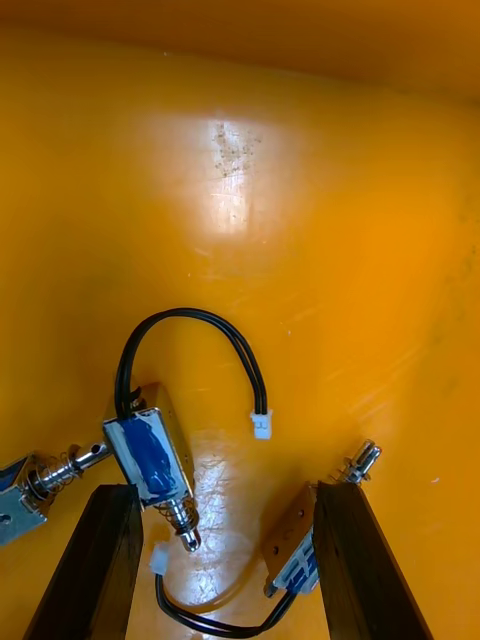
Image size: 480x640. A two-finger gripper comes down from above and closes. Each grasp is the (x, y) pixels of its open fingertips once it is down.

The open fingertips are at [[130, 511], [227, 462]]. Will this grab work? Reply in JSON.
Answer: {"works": true}

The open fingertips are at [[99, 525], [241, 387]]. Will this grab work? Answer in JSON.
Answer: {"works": true}

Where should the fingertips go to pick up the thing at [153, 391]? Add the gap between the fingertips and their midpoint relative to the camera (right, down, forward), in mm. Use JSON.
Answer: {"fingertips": [[91, 477], [221, 422]], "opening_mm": 40, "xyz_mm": [-21, 40, 113]}

